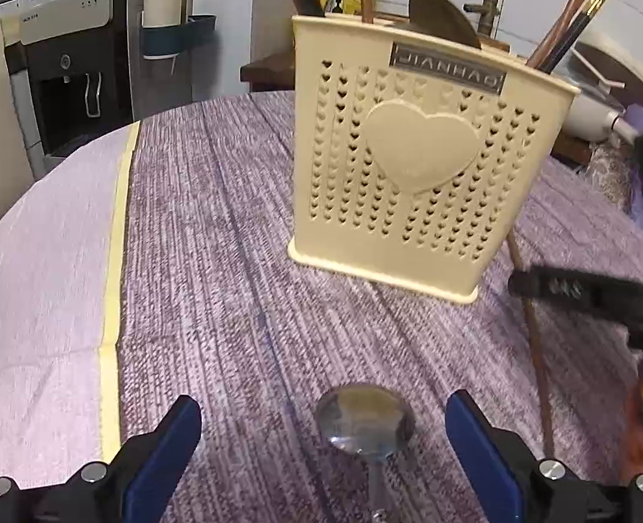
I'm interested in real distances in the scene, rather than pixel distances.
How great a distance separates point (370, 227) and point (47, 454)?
22.2 centimetres

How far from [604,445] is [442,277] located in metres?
0.156

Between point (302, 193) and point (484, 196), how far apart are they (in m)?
0.103

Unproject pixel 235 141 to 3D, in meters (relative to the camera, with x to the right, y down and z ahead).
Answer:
(-0.092, -0.131, 0.378)

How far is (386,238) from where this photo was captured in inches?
8.66

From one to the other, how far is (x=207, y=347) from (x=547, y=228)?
331 millimetres

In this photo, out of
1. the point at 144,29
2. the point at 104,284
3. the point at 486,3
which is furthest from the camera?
the point at 486,3

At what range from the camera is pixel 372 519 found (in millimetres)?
127

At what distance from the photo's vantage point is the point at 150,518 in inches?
2.31

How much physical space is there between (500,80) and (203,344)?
0.658ft

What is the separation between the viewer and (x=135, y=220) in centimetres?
26.4

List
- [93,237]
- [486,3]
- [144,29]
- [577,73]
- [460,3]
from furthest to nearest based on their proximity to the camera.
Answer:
[460,3] → [486,3] → [577,73] → [144,29] → [93,237]

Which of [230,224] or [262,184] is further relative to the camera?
[262,184]

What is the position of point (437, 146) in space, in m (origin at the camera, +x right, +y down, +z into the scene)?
(0.058, -0.058, 0.173)

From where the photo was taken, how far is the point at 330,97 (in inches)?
6.68

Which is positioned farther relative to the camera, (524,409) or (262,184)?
(262,184)

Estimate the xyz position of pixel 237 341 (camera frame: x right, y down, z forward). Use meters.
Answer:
(-0.046, 0.042, 0.192)

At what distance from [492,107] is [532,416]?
0.542ft

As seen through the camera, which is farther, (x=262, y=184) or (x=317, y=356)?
(x=262, y=184)

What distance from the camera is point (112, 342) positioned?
17.9 cm

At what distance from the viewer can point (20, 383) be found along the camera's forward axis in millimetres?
149

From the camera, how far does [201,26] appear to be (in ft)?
2.053

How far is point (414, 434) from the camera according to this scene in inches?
6.29
